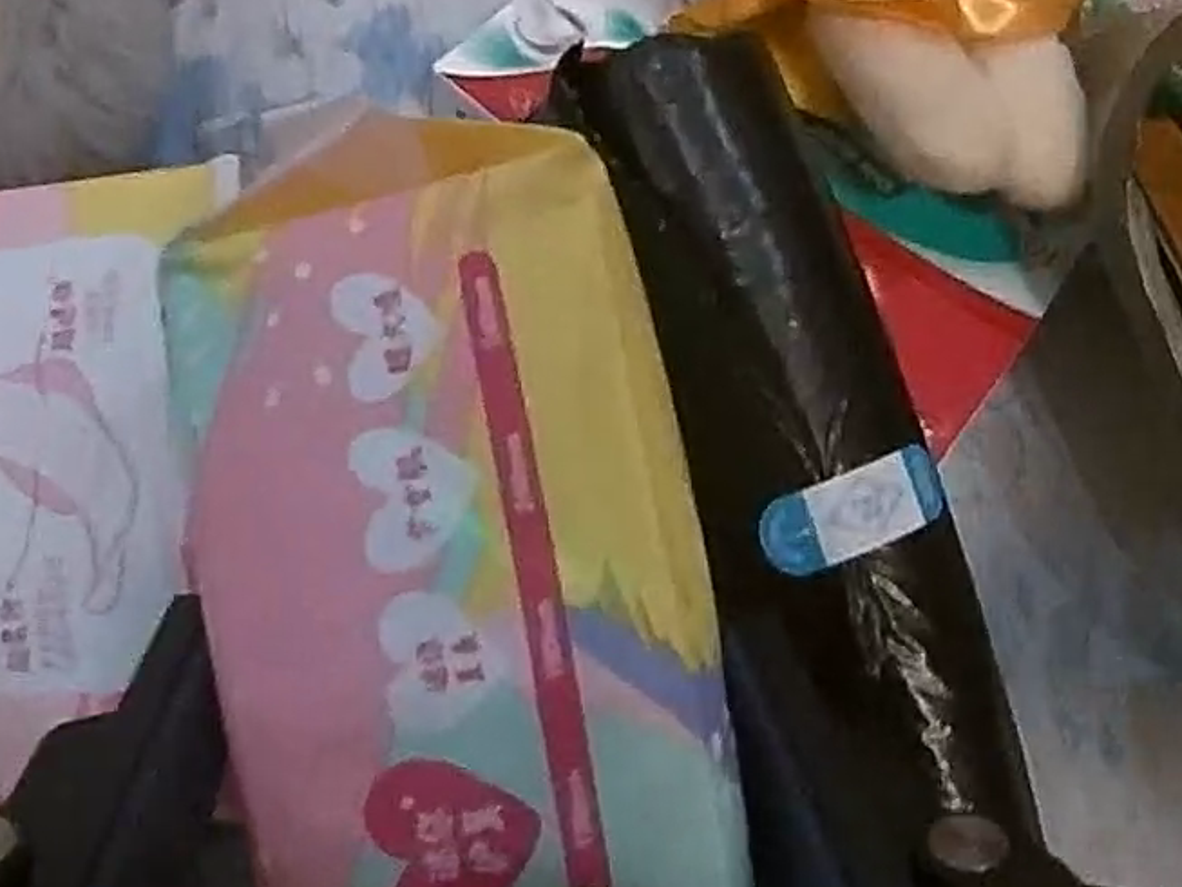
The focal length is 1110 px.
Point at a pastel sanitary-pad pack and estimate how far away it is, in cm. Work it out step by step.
Position in the image: (466, 551)
Endpoints: (211, 655), (706, 554)
Apparent span = √((706 - 211)² + (655 - 554)²) = 505 px
Actual span ≈ 4.4 cm
Depth = focal length · actual span / apparent span = 1110 · 4.4 / 505 = 9.7 cm
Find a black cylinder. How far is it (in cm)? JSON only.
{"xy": [810, 406], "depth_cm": 13.3}
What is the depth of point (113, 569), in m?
0.119
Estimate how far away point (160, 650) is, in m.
0.098
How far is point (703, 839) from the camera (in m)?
0.084
